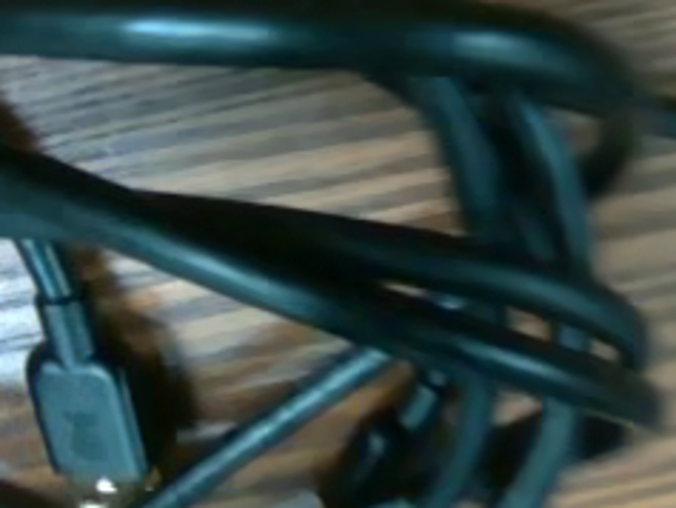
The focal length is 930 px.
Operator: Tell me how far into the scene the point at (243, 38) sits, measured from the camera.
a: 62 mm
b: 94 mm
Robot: b
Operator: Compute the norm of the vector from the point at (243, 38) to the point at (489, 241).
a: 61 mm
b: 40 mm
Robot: b
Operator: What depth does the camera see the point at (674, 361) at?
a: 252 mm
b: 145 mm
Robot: b
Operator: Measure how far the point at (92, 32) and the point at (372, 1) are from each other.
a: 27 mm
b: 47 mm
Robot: a
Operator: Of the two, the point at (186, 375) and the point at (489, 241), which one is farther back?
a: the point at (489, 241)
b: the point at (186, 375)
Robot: b
